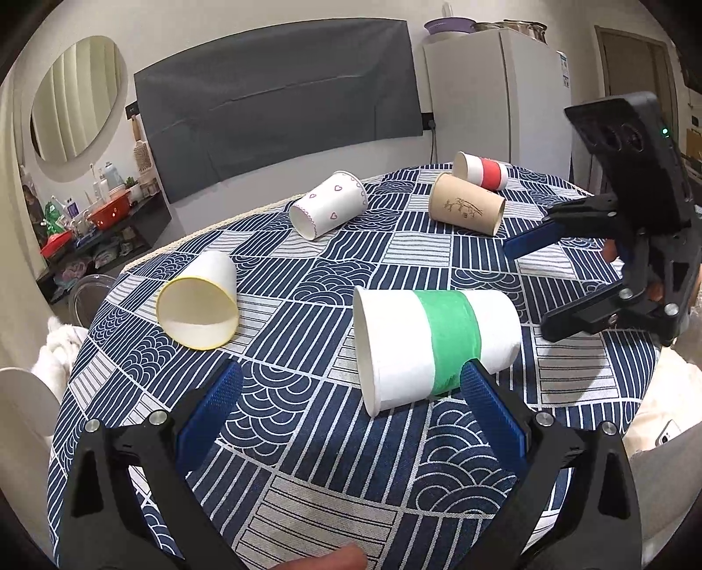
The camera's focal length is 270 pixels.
- Estimate the distance from the camera to the point at [145, 301]. (in mm)
- 300mm
- Estimate the distance from the camera to the point at [352, 325]. (in mm)
- 218mm
- Estimate the distance from the camera to the point at [559, 283]. (in mm)
- 212mm
- Estimate the distance from the camera to the point at [499, 265]. (in mm)
- 251mm
- Estimate the distance from the camera to the point at [324, 379]. (in mm)
- 179mm
- Estimate the distance from the camera to the point at [556, 252]. (in mm)
- 254mm
